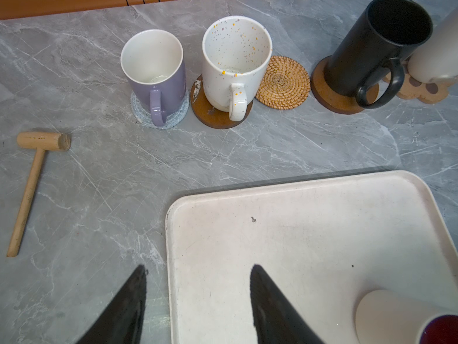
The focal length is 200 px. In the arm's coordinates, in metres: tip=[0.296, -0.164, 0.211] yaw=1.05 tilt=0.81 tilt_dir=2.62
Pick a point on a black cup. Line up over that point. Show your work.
Black cup: at (392, 28)
Going straight down, the gripper lands at: (200, 252)
Offset right in the picture ≈ 0.281 m
Offset up in the picture ≈ 0.284 m
Picture right, in the arm's axes = (cos(yaw), sin(yaw)) = (cos(1.05), sin(1.05)) = (0.498, 0.867)
Picture up, in the arm's axes = (-sin(yaw), cos(yaw)) = (-0.867, 0.498)
Move = offset right × picture right + offset up × picture up = 0.281 × (0.498, 0.867) + 0.284 × (-0.867, 0.498) = (-0.106, 0.385) m
New position = tip + move = (0.296, -0.164) + (-0.106, 0.385) = (0.190, 0.221) m
Distance to move = √((-0.106)² + 0.385²) = 0.399 m
Lined up before the move (within 0.02 m)? 0.399 ≥ 0.02, so no
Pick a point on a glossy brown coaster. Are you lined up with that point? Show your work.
Glossy brown coaster: at (343, 105)
Going straight down, the gripper lands at: (200, 252)
Offset right in the picture ≈ 0.241 m
Offset up in the picture ≈ 0.212 m
Picture right, in the arm's axes = (cos(yaw), sin(yaw)) = (cos(1.05), sin(1.05)) = (0.498, 0.867)
Picture up, in the arm's axes = (-sin(yaw), cos(yaw)) = (-0.867, 0.498)
Move = offset right × picture right + offset up × picture up = 0.241 × (0.498, 0.867) + 0.212 × (-0.867, 0.498) = (-0.064, 0.315) m
New position = tip + move = (0.296, -0.164) + (-0.064, 0.315) = (0.232, 0.151) m
Distance to move = √((-0.064)² + 0.315²) = 0.321 m
Lined up (within 0.02 m)? 0.321 ≥ 0.02, so no
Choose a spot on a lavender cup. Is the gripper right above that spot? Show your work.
Lavender cup: at (152, 62)
Going straight down, the gripper lands at: (200, 252)
Offset right in the picture ≈ -0.077 m
Offset up in the picture ≈ 0.272 m
Picture right, in the arm's axes = (cos(yaw), sin(yaw)) = (cos(1.05), sin(1.05)) = (0.498, 0.867)
Picture up, in the arm's axes = (-sin(yaw), cos(yaw)) = (-0.867, 0.498)
Move = offset right × picture right + offset up × picture up = -0.077 × (0.498, 0.867) + 0.272 × (-0.867, 0.498) = (-0.274, 0.069) m
New position = tip + move = (0.296, -0.164) + (-0.274, 0.069) = (0.022, -0.095) m
Distance to move = √((-0.274)² + 0.069²) = 0.283 m
Lined up (within 0.02 m)? 0.283 ≥ 0.02, so no
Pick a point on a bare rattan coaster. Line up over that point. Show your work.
Bare rattan coaster: at (283, 92)
Going straight down, the gripper lands at: (200, 252)
Offset right in the picture ≈ 0.147 m
Offset up in the picture ≈ 0.242 m
Picture right, in the arm's axes = (cos(yaw), sin(yaw)) = (cos(1.05), sin(1.05)) = (0.498, 0.867)
Picture up, in the arm's axes = (-sin(yaw), cos(yaw)) = (-0.867, 0.498)
Move = offset right × picture right + offset up × picture up = 0.147 × (0.498, 0.867) + 0.242 × (-0.867, 0.498) = (-0.137, 0.248) m
New position = tip + move = (0.296, -0.164) + (-0.137, 0.248) = (0.159, 0.084) m
Distance to move = √((-0.137)² + 0.248²) = 0.283 m
Lined up before the move (within 0.02 m)? 0.283 ≥ 0.02, so no
